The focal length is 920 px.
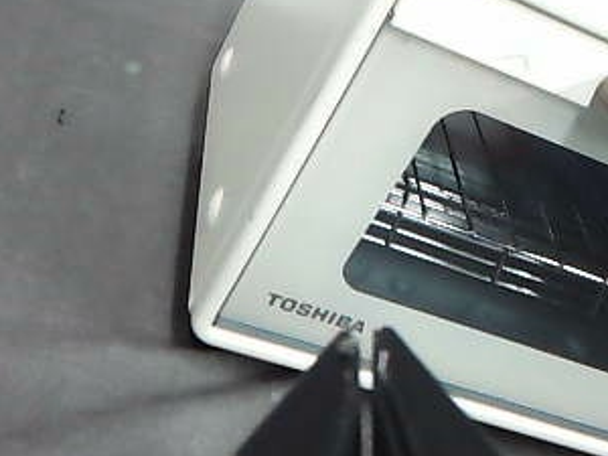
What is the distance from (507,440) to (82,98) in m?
0.280

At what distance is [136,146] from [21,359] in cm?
16.5

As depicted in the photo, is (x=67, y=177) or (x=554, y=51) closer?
(x=554, y=51)

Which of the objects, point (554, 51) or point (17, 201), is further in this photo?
point (17, 201)

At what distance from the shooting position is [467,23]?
276mm

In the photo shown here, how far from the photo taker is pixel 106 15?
1.914ft

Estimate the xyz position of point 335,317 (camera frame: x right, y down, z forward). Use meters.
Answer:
(0.012, 0.034, 0.360)

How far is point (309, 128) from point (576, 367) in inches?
6.50

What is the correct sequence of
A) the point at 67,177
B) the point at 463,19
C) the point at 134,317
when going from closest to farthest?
the point at 463,19
the point at 134,317
the point at 67,177

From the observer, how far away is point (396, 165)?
31.4cm

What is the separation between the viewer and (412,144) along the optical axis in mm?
309

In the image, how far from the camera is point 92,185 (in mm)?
446

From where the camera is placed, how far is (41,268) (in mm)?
389

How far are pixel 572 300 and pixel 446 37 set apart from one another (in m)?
0.219

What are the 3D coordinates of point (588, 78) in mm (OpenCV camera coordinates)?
(92, -48, 290)

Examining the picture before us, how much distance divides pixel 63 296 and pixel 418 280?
174mm

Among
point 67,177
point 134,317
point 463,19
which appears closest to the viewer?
point 463,19

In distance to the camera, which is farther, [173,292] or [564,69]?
[173,292]

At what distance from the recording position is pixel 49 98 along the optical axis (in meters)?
0.486

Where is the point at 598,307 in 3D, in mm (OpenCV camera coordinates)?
(146, 39, 454)

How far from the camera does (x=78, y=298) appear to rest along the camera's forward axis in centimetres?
38.5

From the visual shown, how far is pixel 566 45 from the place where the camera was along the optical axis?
282mm
